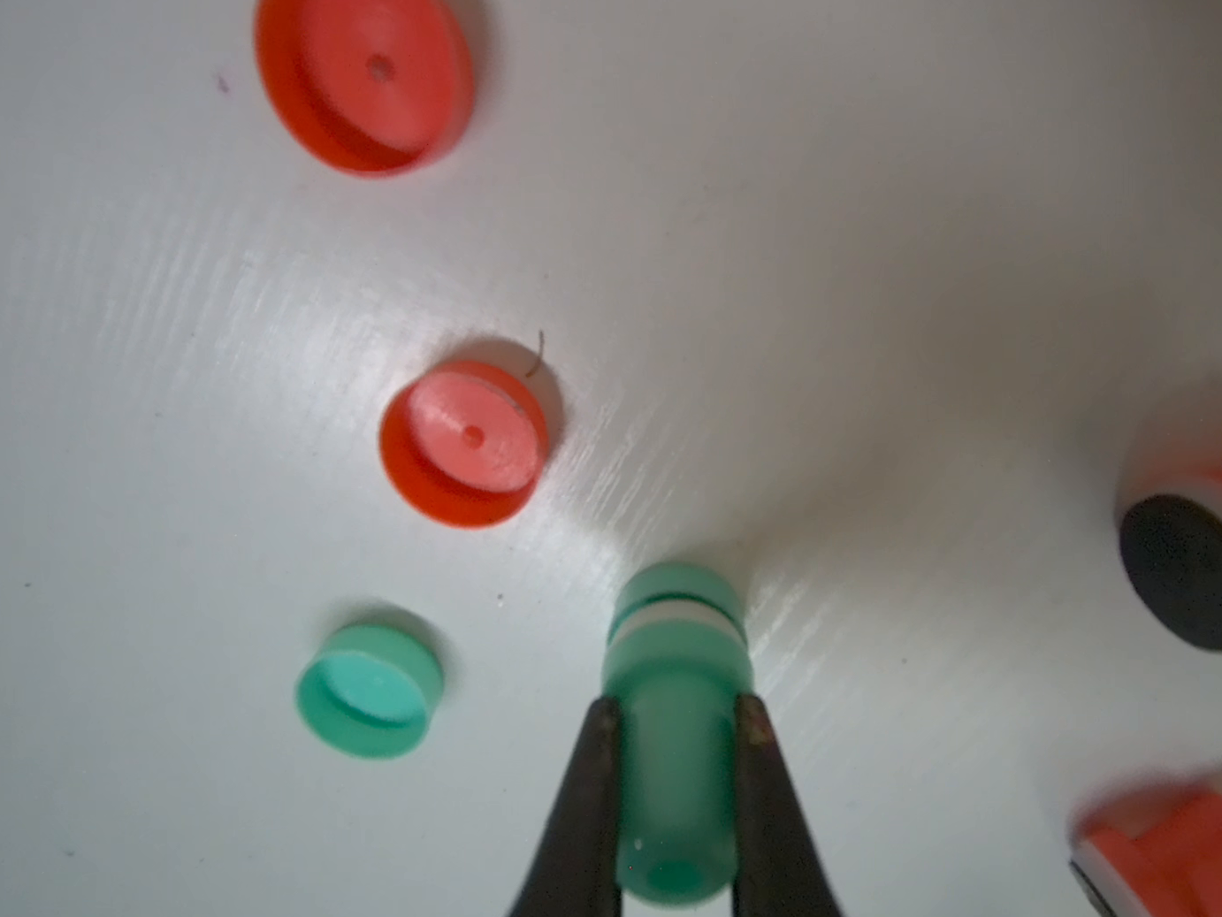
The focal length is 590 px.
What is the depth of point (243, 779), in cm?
13.1
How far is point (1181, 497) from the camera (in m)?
0.093
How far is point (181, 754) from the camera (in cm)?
12.8
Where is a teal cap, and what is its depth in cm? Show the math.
Pixel: (370, 690)
Opposite edges: (309, 664), (431, 716)
Size in the image = sqrt((431 - 309)**2 + (716 - 664)**2) = 133 px
Real size ~ 2.6 cm
Distance = focal length * real size / size in the image = 590 * 2.6 / 133 = 11.5 cm
